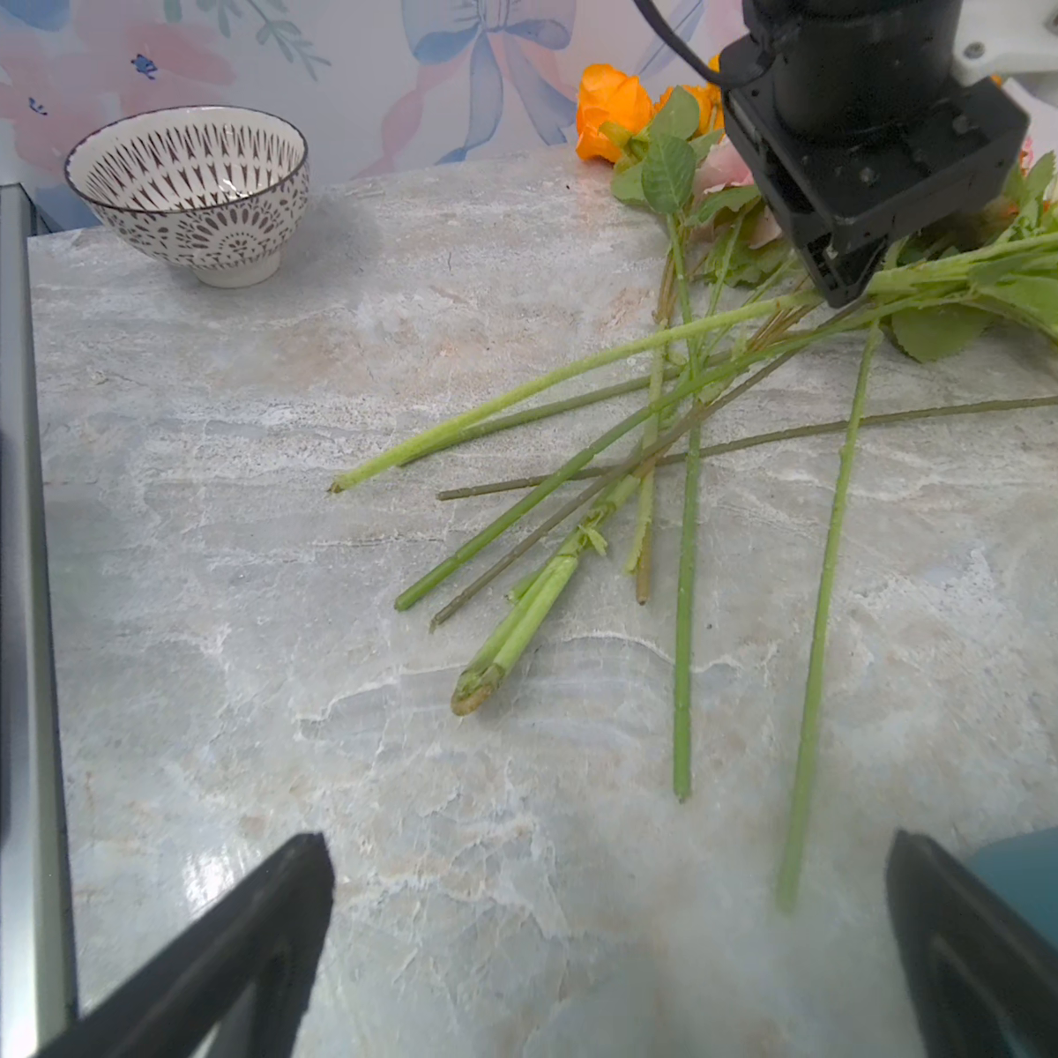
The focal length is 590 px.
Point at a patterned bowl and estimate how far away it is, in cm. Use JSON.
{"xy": [193, 178], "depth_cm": 35.4}
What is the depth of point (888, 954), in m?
0.19
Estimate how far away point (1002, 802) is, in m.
0.22
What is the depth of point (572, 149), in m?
0.48
